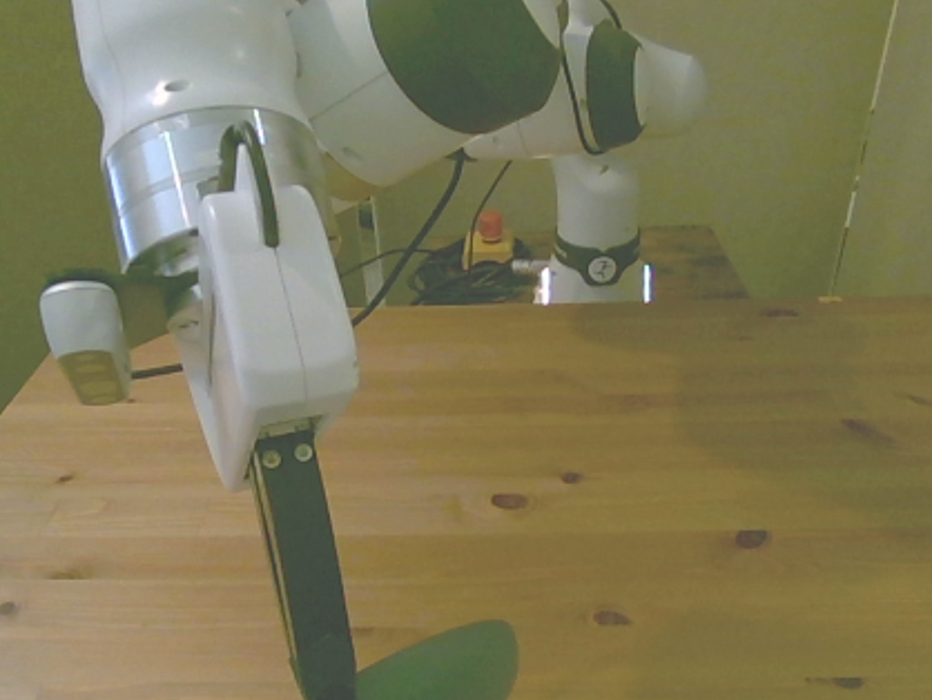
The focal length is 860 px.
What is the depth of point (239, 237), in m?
0.251
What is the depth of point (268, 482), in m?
0.306
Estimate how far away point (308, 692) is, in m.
0.308
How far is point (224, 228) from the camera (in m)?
0.251
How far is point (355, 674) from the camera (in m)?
0.315
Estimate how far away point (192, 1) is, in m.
0.322
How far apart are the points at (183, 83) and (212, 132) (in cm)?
2.4
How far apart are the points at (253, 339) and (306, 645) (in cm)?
12.8
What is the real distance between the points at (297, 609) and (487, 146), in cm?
56.8
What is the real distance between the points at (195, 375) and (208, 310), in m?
0.096
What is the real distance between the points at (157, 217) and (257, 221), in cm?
7.7
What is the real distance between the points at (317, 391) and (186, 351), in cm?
16.7
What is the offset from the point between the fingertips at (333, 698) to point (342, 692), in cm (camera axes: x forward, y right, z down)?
-0.5, 0.4, -0.5
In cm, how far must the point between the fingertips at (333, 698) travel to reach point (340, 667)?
1.5
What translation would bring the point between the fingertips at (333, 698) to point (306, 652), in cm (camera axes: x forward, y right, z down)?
-0.9, -0.8, -2.0
